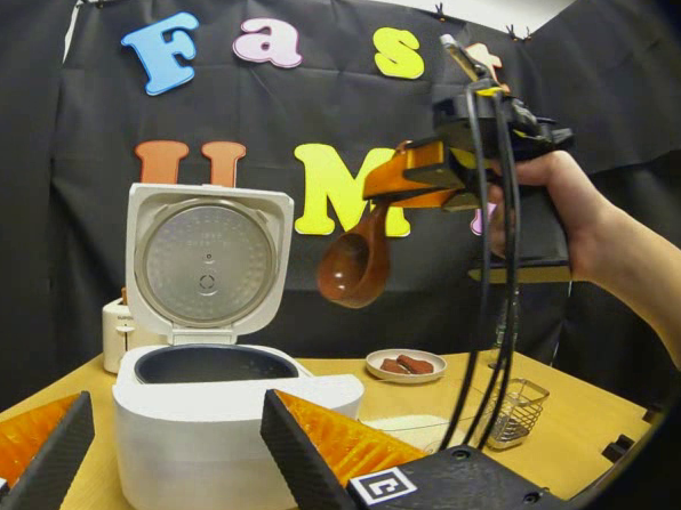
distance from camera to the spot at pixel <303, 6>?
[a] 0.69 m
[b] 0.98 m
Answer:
b
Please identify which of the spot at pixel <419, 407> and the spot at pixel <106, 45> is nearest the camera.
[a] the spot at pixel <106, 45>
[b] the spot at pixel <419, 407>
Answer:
b
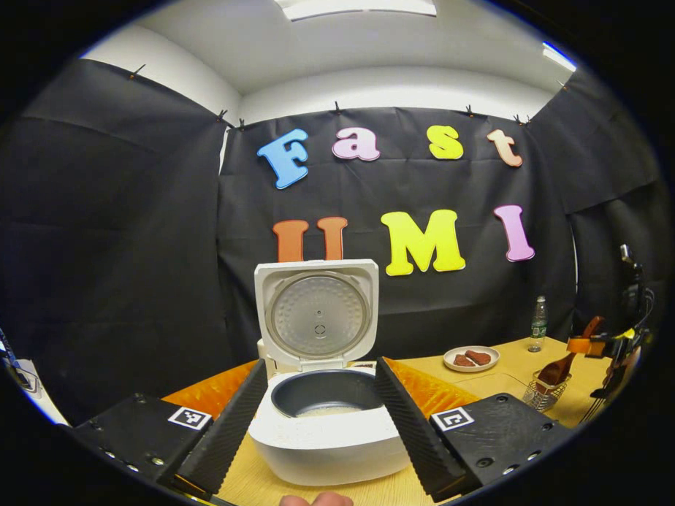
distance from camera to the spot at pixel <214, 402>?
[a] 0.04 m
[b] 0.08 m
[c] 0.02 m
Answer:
b
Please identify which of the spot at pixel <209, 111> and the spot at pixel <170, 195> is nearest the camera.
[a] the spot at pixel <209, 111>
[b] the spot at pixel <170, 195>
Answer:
b
